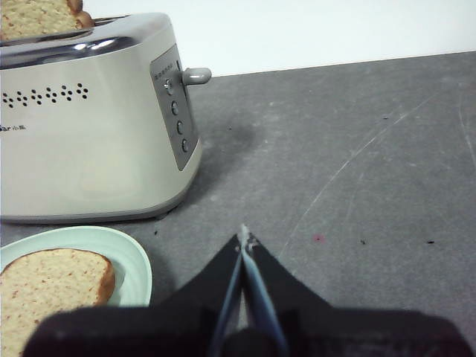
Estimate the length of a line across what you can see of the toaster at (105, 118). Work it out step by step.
Actual size ~ 21.2 cm
Endpoints: (105, 18), (105, 220)
Size in the image = 220 - 18 = 202 px
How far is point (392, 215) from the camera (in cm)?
31.1
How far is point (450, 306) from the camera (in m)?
0.229
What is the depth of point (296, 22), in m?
0.679
